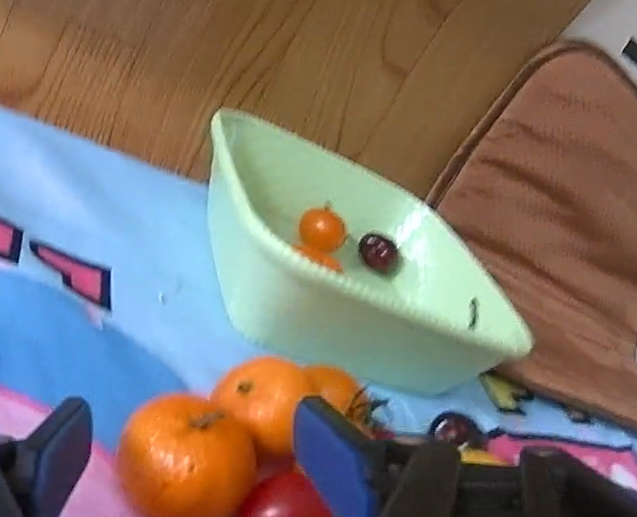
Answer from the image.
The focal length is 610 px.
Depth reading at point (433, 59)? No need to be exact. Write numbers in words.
forty-one centimetres
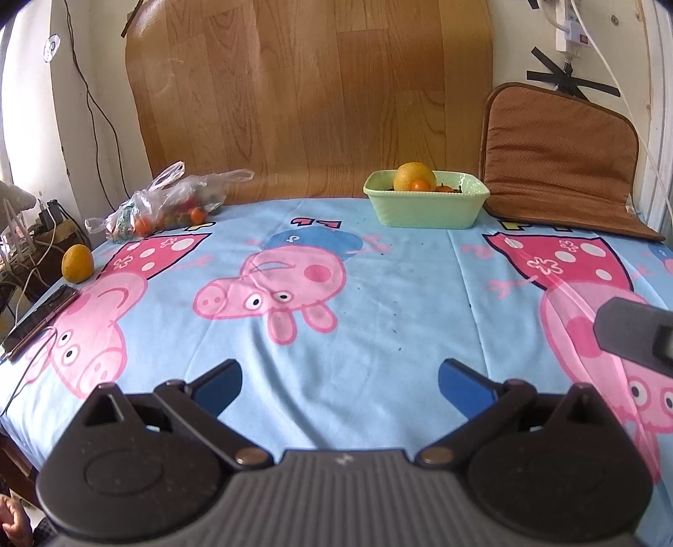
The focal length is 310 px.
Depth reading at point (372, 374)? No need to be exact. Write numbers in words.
twenty-one centimetres
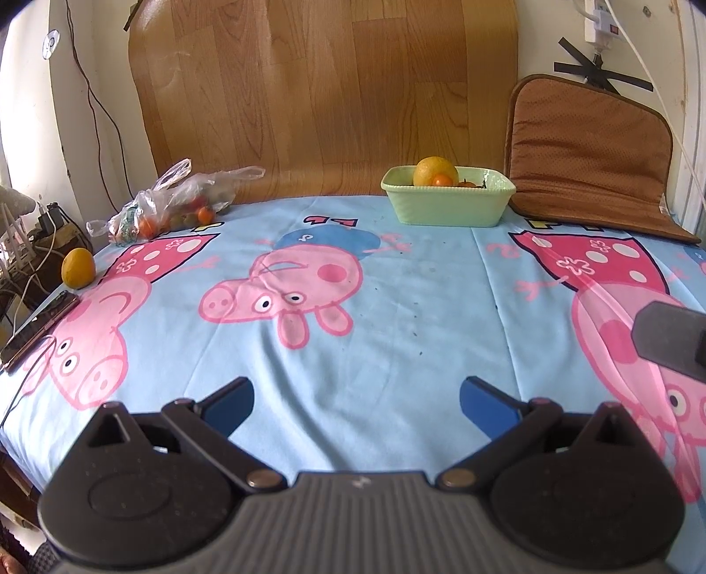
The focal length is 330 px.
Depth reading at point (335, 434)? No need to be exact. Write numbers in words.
eighteen centimetres
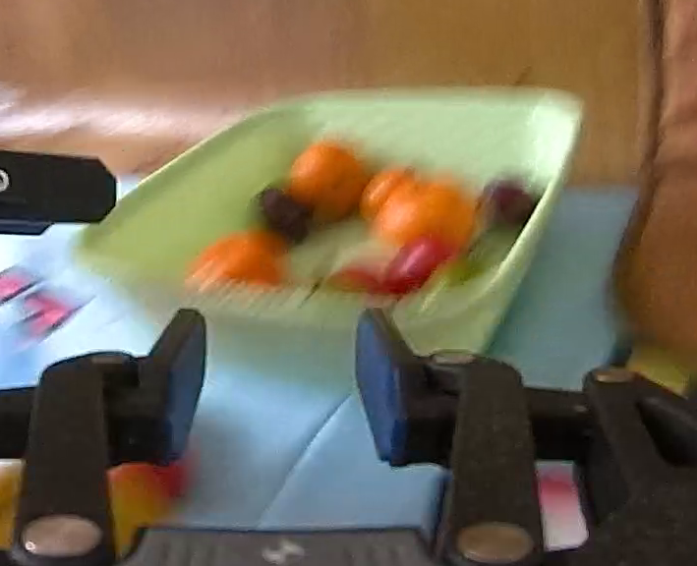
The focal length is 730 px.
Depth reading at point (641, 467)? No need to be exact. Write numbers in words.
seven centimetres
